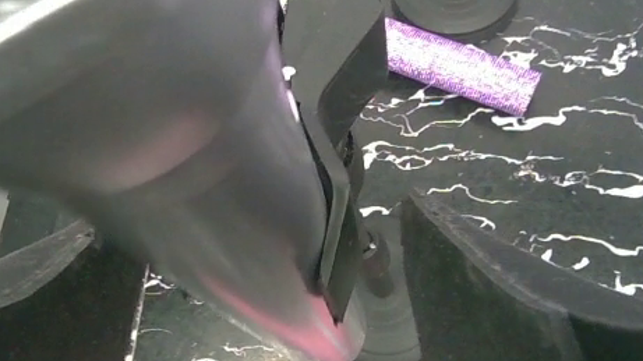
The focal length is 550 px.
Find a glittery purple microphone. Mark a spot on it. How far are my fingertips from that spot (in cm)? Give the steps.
Where the fingertips would meet: pixel (274, 201), depth ≈ 14.9 cm
Glittery purple microphone: pixel (435, 60), depth ≈ 42.7 cm
Forward = object depth - fingertip depth = 42.7 - 14.9 = 27.8 cm
Right of the fingertips ≈ 12.3 cm
Down from the fingertips ≈ -7.3 cm
Total distance = √(forward² + right² + down²) = √(27.8² + 12.3² + (-7.3)²) = 31.3 cm
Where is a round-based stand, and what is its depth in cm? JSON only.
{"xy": [469, 11], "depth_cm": 45.8}
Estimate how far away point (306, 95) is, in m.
0.13
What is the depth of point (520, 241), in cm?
38.7
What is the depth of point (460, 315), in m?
0.10
